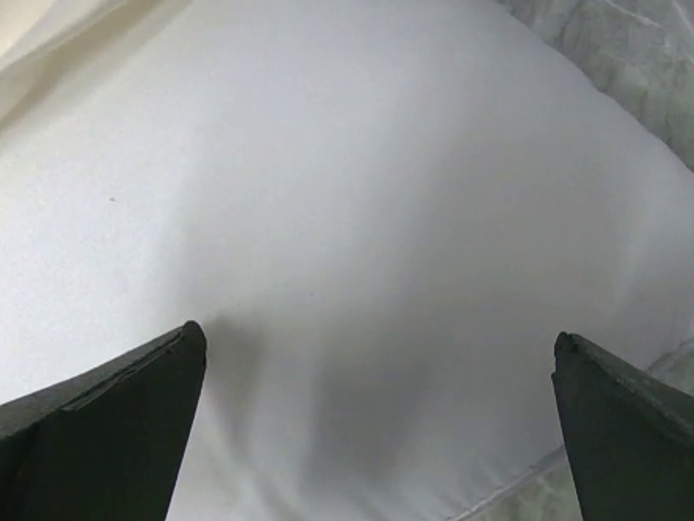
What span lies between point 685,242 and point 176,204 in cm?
14.0

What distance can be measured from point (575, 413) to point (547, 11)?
0.810 ft

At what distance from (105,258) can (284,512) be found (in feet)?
0.277

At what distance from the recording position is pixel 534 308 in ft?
0.523

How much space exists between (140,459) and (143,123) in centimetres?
10.0

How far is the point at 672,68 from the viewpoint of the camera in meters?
0.278

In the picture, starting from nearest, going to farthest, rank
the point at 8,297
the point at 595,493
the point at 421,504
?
the point at 595,493, the point at 421,504, the point at 8,297

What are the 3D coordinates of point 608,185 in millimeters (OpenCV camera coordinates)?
(72, -21, 164)

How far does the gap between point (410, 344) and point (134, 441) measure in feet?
0.234

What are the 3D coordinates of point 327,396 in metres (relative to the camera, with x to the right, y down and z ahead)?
(-0.005, 0.035, 0.160)

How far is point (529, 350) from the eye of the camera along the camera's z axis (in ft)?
0.522

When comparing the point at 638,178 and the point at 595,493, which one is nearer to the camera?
the point at 595,493

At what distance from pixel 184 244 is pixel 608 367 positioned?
113 millimetres

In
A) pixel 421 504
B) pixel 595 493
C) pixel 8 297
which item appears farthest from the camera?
pixel 8 297

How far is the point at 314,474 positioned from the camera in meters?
0.160

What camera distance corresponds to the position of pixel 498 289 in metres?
0.160

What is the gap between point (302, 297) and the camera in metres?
0.162

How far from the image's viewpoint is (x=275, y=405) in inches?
6.35

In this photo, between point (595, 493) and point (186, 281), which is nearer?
point (595, 493)

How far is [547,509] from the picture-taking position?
0.264 meters

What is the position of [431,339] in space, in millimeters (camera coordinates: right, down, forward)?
(22, 21, 159)

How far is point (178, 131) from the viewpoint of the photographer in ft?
0.578

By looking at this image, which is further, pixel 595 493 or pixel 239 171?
pixel 239 171
